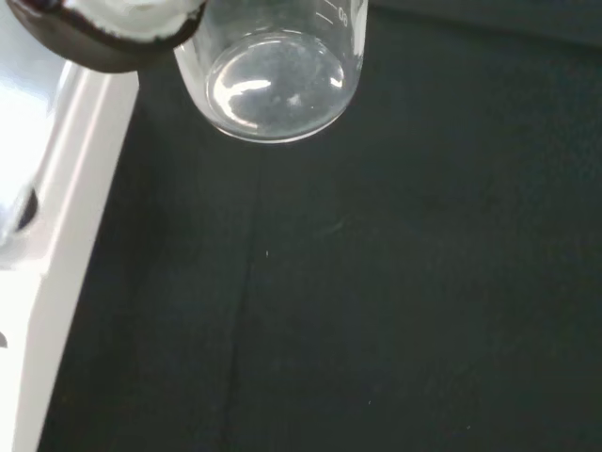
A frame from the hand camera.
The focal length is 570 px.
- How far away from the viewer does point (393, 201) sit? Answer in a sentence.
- Along the camera's viewing axis, point (393, 201) is 337 mm out.
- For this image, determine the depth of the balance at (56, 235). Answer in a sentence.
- The estimated depth of the balance at (56, 235) from the camera is 234 mm.
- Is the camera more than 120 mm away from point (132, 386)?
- yes
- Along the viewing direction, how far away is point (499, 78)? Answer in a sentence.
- From the lens, point (499, 78) is about 397 mm away.
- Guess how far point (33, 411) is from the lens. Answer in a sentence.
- From the viewpoint of this photo, point (33, 411) is 230 mm away.
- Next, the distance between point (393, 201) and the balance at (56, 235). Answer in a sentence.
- distance from point (393, 201) to the balance at (56, 235) is roughly 185 mm
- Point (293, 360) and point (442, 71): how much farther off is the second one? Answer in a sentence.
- The depth of point (442, 71) exceeds that of point (293, 360) by 109 mm.
